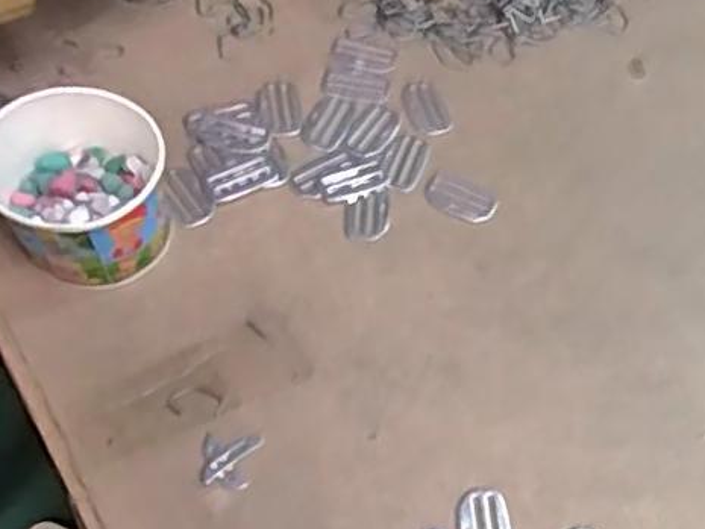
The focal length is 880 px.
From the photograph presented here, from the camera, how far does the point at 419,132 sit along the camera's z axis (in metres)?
0.60

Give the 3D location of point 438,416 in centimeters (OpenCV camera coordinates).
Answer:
(5.0, 8.7, 49.7)

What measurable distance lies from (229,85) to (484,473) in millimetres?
313

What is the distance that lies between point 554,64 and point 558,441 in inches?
11.74

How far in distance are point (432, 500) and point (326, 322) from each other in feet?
0.41

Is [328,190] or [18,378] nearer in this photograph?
[18,378]

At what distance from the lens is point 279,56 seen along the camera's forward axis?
636 mm

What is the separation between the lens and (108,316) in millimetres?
526

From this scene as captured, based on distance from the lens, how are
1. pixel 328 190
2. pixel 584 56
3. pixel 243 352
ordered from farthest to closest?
1. pixel 584 56
2. pixel 328 190
3. pixel 243 352

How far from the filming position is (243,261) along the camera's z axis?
1.794 ft

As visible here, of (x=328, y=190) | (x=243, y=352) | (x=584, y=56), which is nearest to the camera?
(x=243, y=352)

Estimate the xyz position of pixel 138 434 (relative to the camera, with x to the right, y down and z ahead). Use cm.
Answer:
(-11.2, 9.2, 48.7)

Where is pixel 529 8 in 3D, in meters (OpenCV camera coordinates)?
(0.136, -0.191, 0.669)

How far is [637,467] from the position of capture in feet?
1.56

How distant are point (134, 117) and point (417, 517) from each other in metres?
0.28

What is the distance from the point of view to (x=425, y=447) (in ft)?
1.59

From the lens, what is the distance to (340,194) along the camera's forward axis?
57.4 cm

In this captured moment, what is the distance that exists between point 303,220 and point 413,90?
0.436ft

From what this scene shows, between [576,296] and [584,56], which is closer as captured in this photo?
[576,296]

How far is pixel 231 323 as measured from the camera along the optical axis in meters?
0.52

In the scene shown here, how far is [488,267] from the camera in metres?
0.55

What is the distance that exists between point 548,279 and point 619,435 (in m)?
0.11
